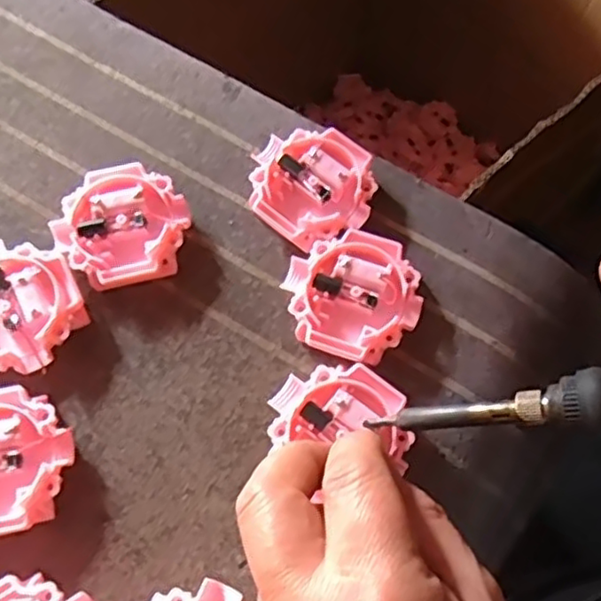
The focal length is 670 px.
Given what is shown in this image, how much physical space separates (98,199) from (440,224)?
0.147 metres

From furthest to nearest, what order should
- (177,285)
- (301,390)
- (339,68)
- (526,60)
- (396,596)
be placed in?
1. (339,68)
2. (526,60)
3. (177,285)
4. (301,390)
5. (396,596)

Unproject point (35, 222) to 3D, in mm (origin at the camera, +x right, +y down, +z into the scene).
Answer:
(-116, -34, 304)

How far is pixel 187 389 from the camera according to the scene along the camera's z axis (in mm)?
275

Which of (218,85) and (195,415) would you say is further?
(218,85)

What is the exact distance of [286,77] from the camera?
0.960 meters

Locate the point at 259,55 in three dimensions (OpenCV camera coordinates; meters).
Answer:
(-0.056, -0.343, 0.943)

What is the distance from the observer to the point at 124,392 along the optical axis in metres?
0.277

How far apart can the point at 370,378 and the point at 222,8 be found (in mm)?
775

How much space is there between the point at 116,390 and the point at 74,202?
0.082 meters

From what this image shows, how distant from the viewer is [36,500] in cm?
25.3

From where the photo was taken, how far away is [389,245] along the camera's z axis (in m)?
0.276

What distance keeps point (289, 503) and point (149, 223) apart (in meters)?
0.142

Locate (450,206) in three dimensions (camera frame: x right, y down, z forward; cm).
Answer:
(6.8, -4.2, 29.7)

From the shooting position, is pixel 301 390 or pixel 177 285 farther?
pixel 177 285

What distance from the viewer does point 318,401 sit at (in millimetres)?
257

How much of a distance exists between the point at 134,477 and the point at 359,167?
15.6cm

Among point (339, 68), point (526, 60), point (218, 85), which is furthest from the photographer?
point (339, 68)

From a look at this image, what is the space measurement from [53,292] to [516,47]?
0.641m

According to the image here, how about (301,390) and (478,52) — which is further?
(478,52)

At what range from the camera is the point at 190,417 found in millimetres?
271

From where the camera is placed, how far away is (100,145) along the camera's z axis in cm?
31.7

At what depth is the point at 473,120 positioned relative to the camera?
892mm
